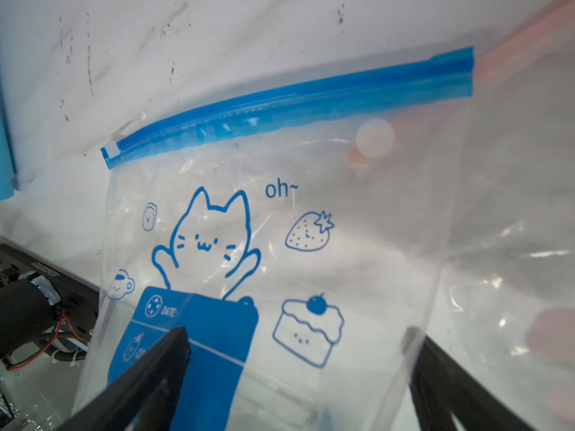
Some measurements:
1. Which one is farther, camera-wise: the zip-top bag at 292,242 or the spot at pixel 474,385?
It would be the zip-top bag at 292,242.
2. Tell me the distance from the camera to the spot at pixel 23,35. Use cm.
Roughly 18.4 centimeters.
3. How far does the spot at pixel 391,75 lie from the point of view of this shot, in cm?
Roughly 10.1 centimeters.
